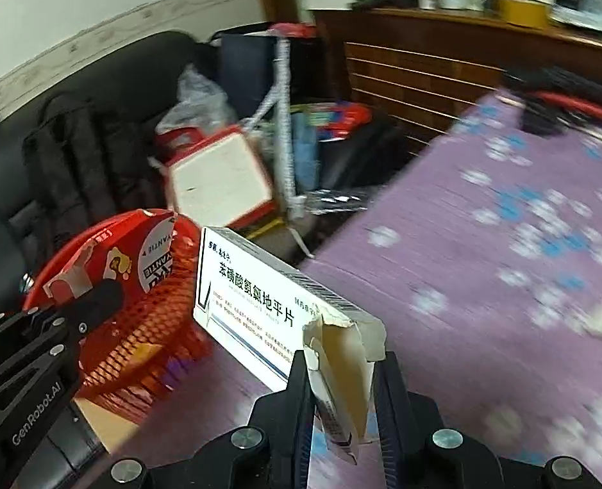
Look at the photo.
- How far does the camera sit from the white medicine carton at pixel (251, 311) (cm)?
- 15.8cm
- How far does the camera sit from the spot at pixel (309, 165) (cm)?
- 94.1cm
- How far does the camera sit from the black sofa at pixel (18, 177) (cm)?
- 86.7cm
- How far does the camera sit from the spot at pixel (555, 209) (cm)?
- 32.8cm
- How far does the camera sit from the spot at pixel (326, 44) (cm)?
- 114.3cm
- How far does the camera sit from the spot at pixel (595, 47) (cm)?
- 53.1cm
